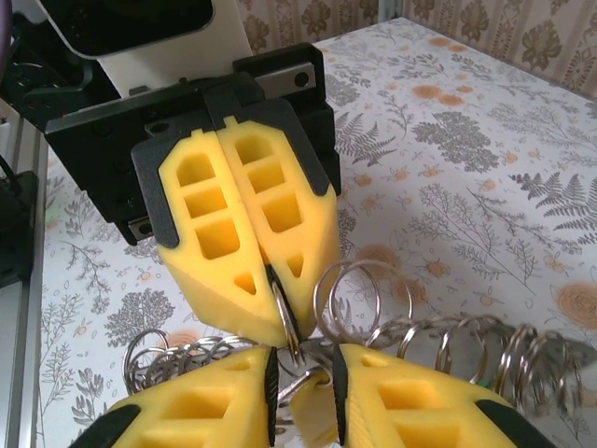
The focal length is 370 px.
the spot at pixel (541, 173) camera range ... 40.2 cm
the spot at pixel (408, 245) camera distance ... 35.6 cm
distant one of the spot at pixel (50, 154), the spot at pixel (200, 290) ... the spot at pixel (50, 154)
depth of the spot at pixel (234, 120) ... 11.4 cm
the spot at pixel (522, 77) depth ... 54.5 cm
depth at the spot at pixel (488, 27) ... 62.9 cm
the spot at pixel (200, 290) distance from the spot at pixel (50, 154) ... 57.9 cm
